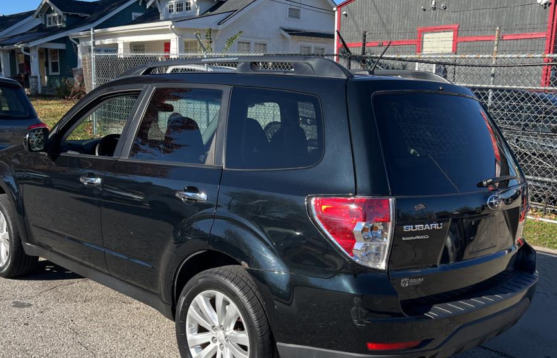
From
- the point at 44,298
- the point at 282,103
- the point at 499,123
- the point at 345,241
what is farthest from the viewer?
the point at 499,123

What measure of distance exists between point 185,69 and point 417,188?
2050 millimetres

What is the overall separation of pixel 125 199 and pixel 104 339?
1020 millimetres

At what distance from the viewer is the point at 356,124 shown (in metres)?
3.08

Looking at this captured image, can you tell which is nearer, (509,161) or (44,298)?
(509,161)

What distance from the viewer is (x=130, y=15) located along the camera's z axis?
119 ft

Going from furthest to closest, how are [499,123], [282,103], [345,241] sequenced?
[499,123], [282,103], [345,241]

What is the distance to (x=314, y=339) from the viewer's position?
3043 mm

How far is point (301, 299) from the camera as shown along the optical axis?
3.03m

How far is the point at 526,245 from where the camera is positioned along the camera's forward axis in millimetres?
4025

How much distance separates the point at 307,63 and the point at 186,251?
127cm

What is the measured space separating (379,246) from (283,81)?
1.10 meters

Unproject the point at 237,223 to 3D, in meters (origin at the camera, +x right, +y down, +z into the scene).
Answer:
(-0.22, 0.24, 3.31)

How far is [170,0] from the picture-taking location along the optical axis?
109ft

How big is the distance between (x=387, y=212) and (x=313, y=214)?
35cm

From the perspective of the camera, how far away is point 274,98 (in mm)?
3506

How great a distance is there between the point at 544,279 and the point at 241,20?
25560 millimetres

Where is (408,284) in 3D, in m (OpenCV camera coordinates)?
(0.62, 0.51, 3.00)

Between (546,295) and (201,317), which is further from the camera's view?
(546,295)

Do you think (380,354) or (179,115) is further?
(179,115)

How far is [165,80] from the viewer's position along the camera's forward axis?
417cm

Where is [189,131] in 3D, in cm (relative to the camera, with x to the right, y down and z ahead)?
(-56, -30, 392)

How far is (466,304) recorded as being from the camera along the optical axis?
322 centimetres
